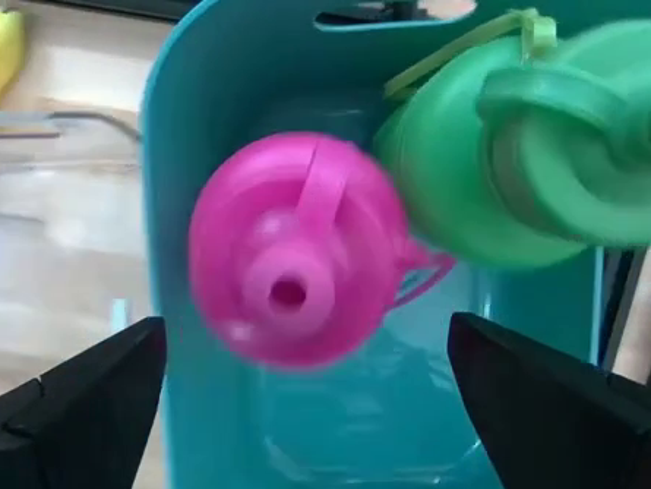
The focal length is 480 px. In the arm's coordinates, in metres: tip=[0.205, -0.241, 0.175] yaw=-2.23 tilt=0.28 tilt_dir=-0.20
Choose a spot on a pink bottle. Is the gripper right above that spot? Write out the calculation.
Pink bottle: pixel (291, 249)
Going straight down, the gripper lands at: (322, 329)
Offset right in the picture: about -0.007 m
Offset up in the picture: about 0.021 m
Picture right, in the arm's axes = (cos(yaw), sin(yaw)) = (cos(-2.23), sin(-2.23)) = (-0.612, -0.790)
Picture up, in the arm's axes = (-sin(yaw), cos(yaw)) = (0.790, -0.612)
Move = offset right * picture right + offset up * picture up = -0.007 * (-0.612, -0.790) + 0.021 * (0.790, -0.612) = (0.021, -0.007) m
Goal = tip + move = (0.205, -0.241) + (0.021, -0.007) = (0.226, -0.248) m
Distance to move = sqrt(0.021^2 + (-0.007)^2) = 0.022 m
Lined up (within 0.02 m)? 0.022 >= 0.02, so no
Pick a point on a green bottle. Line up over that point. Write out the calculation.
Green bottle: pixel (555, 139)
Going straight down, the gripper lands at: (322, 329)
Offset right in the picture: about 0.051 m
Offset up in the picture: about 0.046 m
Picture right, in the arm's axes = (cos(yaw), sin(yaw)) = (cos(-2.23), sin(-2.23)) = (-0.612, -0.790)
Picture up, in the arm's axes = (-sin(yaw), cos(yaw)) = (0.790, -0.612)
Move = offset right * picture right + offset up * picture up = 0.051 * (-0.612, -0.790) + 0.046 * (0.790, -0.612) = (0.005, -0.068) m
Goal = tip + move = (0.205, -0.241) + (0.005, -0.068) = (0.210, -0.309) m
Distance to move = sqrt(0.005^2 + (-0.068)^2) = 0.068 m
Lined up before moving (within 0.02 m)? 0.068 >= 0.02, so no
